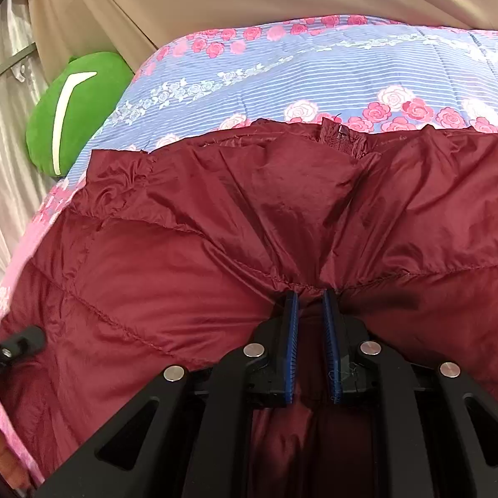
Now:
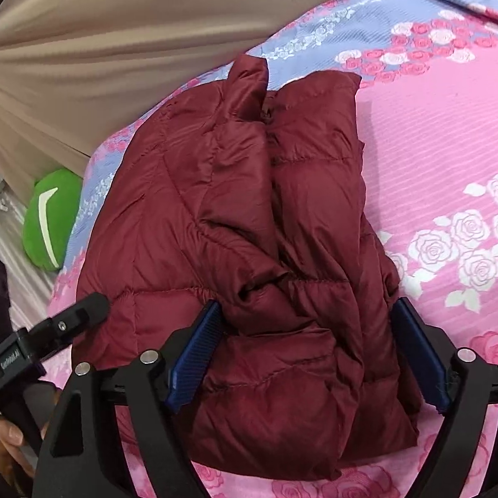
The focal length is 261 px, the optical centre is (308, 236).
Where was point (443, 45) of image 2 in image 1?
out of view
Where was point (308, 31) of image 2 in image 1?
out of view
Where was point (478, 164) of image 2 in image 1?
out of view
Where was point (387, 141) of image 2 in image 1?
out of view
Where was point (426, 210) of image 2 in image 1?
out of view
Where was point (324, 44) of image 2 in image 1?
out of view
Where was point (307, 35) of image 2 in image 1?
out of view
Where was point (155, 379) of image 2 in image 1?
on the gripper
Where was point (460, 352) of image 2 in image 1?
on the gripper
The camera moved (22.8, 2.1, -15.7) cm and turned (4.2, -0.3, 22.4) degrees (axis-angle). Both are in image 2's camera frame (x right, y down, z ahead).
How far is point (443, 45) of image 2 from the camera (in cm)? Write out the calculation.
In image 1: out of view, so can't triangulate
Depth: about 23.9 cm
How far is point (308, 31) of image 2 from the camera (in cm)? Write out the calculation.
In image 1: out of view, so can't triangulate
Depth: about 39.1 cm
